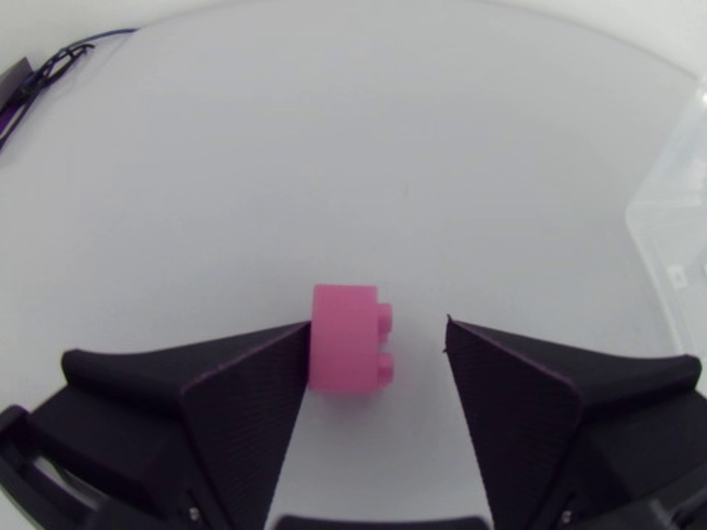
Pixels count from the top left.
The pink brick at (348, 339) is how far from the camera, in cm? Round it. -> The estimated depth of the pink brick at (348, 339) from the camera is 10 cm.
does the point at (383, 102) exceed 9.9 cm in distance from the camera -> Yep.
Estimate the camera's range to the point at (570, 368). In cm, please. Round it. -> Relative to the camera, the point at (570, 368) sits at a depth of 5 cm.
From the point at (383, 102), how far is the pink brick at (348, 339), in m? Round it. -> The distance of the point at (383, 102) from the pink brick at (348, 339) is about 0.15 m.
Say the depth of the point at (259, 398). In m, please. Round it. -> In this image, the depth of the point at (259, 398) is roughly 0.07 m.
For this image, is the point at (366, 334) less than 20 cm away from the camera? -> Yep.
